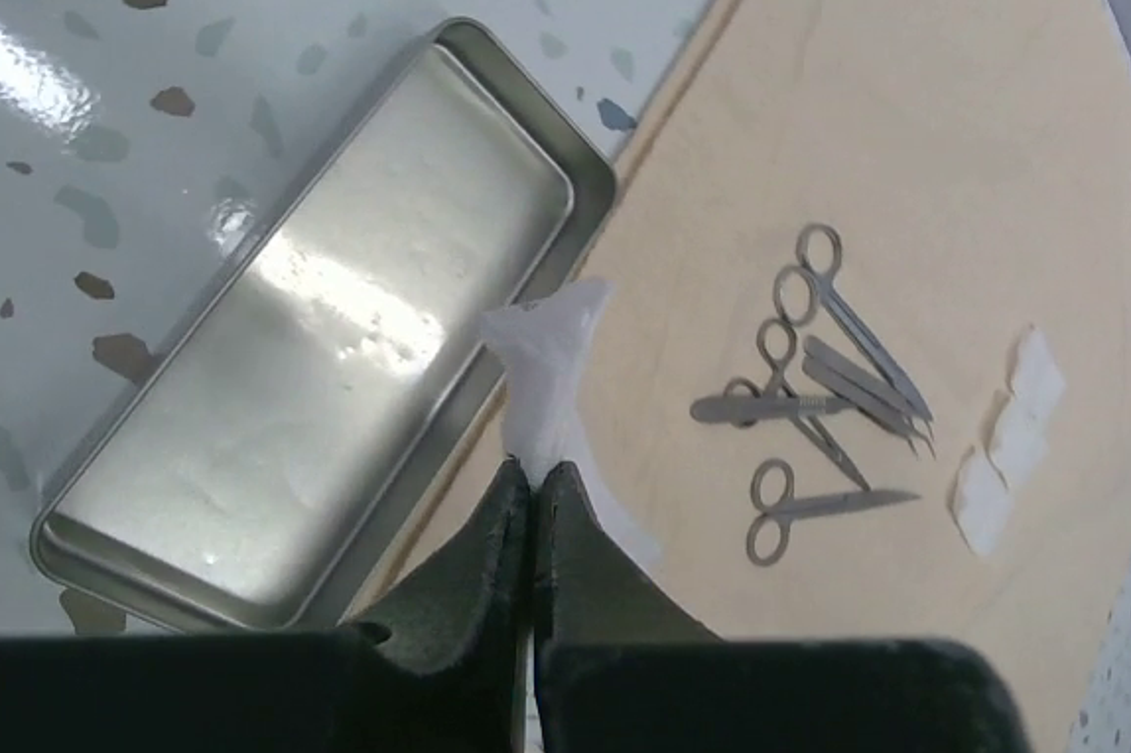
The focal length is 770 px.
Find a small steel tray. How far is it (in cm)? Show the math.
Pixel: (251, 485)
Endpoints: (146, 618), (552, 105)
Size in pixels = sqrt((552 - 146)^2 + (618 - 105)^2) = 654 px
Physical size: about 20.5 cm
Depth = focal length * physical size / size in pixels = 770 * 20.5 / 654 = 24.1 cm
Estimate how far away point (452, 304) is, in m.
0.277
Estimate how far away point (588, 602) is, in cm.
8.4
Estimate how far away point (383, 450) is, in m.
0.266
